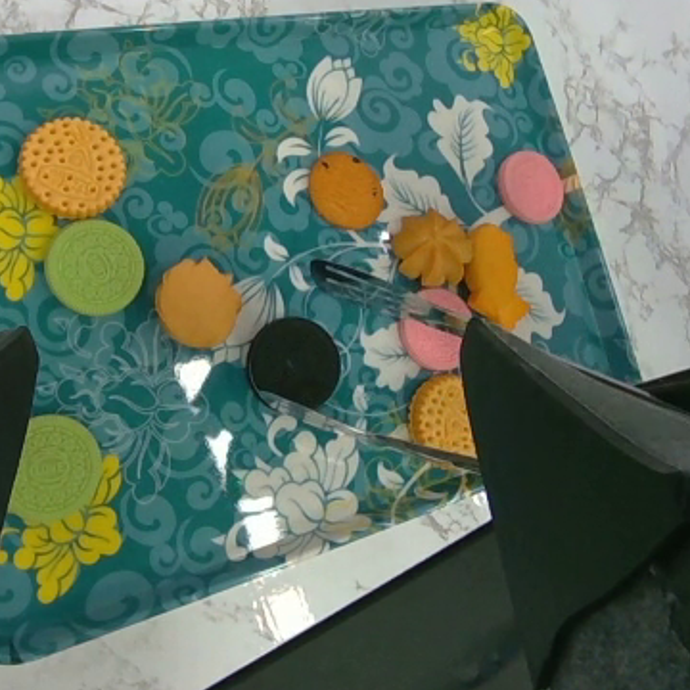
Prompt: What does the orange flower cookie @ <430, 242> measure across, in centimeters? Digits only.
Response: 3.8

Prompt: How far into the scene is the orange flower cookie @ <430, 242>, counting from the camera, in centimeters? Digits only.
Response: 39.1

